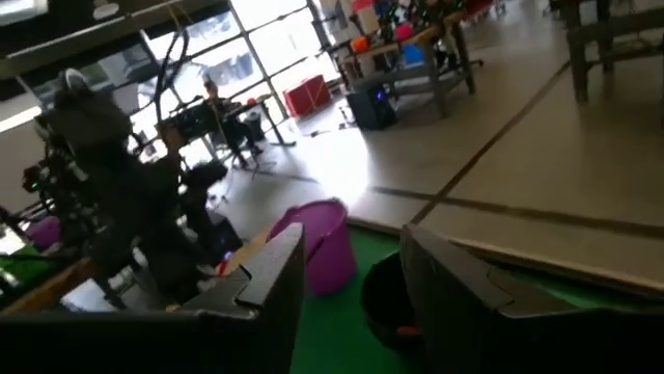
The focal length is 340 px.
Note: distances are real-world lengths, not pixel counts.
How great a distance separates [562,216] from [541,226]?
0.450ft

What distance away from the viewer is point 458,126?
127.98 inches

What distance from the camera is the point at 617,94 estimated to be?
2.699 metres

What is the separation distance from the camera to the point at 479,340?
0.064 m

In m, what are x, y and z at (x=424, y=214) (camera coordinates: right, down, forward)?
(0.619, 0.195, 2.217)

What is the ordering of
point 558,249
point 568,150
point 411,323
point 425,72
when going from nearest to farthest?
point 411,323
point 558,249
point 568,150
point 425,72

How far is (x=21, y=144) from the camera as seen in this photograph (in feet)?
8.258

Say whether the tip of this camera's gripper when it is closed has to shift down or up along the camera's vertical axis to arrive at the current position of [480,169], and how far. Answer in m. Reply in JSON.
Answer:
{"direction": "up", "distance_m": 0.126}

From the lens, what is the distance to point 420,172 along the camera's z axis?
270.6 cm

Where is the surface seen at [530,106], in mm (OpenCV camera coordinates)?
(1857, -723, 3111)

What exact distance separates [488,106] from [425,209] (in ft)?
5.876

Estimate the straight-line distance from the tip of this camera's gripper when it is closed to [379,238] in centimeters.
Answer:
61.0

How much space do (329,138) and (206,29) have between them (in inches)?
81.15

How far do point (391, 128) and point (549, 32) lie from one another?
301.7cm

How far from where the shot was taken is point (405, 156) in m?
3.067

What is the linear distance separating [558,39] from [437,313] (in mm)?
5598

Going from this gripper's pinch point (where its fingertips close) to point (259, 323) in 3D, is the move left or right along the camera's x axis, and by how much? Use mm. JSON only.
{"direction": "left", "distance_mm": 22}

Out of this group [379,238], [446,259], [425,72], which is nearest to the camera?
[446,259]

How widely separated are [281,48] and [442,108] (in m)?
2.449

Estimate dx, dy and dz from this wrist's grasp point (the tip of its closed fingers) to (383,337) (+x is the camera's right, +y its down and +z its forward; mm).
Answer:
(51, 157, 280)

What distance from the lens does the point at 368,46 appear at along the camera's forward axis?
12.128 ft

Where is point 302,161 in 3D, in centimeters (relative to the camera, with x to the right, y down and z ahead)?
(-31.7, -26.2, 386.2)

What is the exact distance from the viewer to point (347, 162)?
3.401 metres

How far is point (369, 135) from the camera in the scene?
383.5 centimetres

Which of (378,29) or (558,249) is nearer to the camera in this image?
(558,249)

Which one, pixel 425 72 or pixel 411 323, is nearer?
pixel 411 323

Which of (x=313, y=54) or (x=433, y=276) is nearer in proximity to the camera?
(x=433, y=276)
